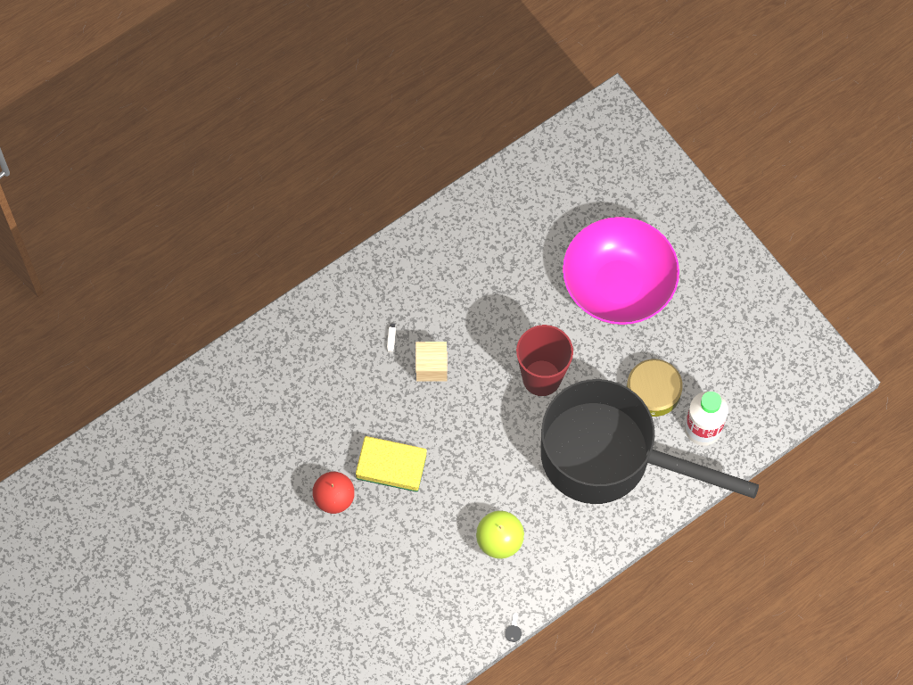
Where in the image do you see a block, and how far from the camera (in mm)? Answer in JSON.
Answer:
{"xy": [431, 361], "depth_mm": 3679}

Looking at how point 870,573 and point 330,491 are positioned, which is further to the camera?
point 870,573

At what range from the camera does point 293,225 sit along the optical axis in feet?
15.377

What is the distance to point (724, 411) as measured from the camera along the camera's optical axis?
11.823 feet

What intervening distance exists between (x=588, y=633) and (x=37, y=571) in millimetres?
1190

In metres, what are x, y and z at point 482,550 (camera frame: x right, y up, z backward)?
(0.039, -0.311, -3.585)

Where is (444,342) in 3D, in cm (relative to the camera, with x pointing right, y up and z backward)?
(-1.9, -0.1, -369.0)

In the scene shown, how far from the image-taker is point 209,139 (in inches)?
187.15

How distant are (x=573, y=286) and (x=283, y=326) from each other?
45.7 centimetres

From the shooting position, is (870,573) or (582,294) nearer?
(582,294)

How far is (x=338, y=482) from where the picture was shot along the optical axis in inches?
141.59

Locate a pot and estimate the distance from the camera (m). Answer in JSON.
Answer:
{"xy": [610, 445], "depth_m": 3.677}

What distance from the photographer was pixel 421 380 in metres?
3.713

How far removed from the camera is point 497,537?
3.559 metres

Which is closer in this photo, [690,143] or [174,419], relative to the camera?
[174,419]

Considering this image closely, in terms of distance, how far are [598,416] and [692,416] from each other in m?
0.160

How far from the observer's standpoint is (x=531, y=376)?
11.850 ft

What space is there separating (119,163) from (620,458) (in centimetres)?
150.0

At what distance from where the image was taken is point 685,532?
446.4 centimetres
